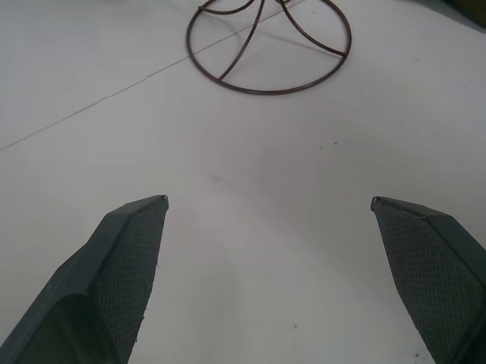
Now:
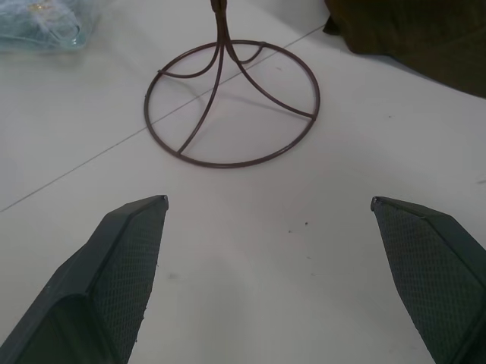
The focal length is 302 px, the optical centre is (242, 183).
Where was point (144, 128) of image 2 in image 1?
[187, 57]
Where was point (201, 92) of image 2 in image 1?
[239, 29]
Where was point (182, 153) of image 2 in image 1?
[223, 80]
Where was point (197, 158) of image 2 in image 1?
[236, 85]
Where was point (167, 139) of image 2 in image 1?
[208, 68]
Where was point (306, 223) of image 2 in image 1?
[335, 142]
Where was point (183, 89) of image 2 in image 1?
[222, 25]
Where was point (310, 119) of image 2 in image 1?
[341, 57]
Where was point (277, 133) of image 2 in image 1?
[310, 67]
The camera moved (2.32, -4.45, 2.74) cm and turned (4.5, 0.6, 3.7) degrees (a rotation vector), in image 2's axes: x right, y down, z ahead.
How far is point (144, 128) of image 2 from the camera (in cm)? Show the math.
In image 1: (187, 57)
Lens distortion: small
Corrected for the turn = (187, 57) rotated by (-4.5, -0.6, -3.7) degrees = (178, 88)
Disparity in y = 88 − 128 = -40 px
Pixels from centre = 88 − 183 = -95 px
Depth = (focal length × move down − pixels from centre × move ahead) / disparity = (302 × (-4.45) − (-95) × 2.74) / (-40) = (-1343.9 − (-260.3)) / (-40) = -1083.6 / (-40) = 27.1 cm
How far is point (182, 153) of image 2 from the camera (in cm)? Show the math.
In image 1: (223, 80)
Lens distortion: small
Corrected for the turn = (223, 80) rotated by (-4.5, -0.6, -3.7) degrees = (215, 107)
Disparity in y = 107 − 153 = -46 px
Pixels from centre = 107 − 183 = -76 px
Depth = (focal length × move down − pixels from centre × move ahead) / disparity = (302 × (-4.45) − (-76) × 2.74) / (-46) = (-1343.9 − (-208.24)) / (-46) = -1135.66 / (-46) = 24.7 cm
